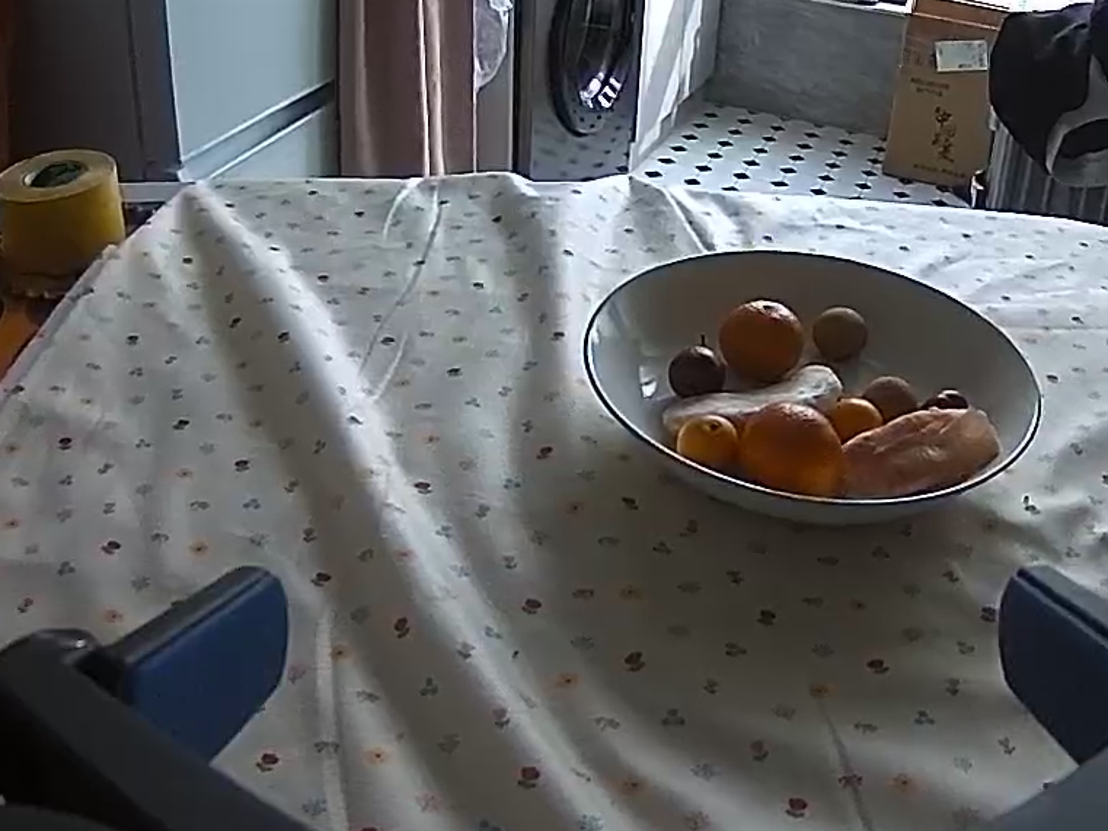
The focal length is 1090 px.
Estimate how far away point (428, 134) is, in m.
1.44
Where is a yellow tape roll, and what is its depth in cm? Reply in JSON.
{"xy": [58, 217], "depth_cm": 55.7}
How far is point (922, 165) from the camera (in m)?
2.63
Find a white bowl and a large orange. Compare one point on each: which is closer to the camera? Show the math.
White bowl: at (932, 341), depth ≈ 52.4 cm
Large orange: at (794, 453), depth ≈ 41.6 cm
Compare the depths: 41.6 < 52.4
Closer to the camera: large orange
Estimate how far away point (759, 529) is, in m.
0.43
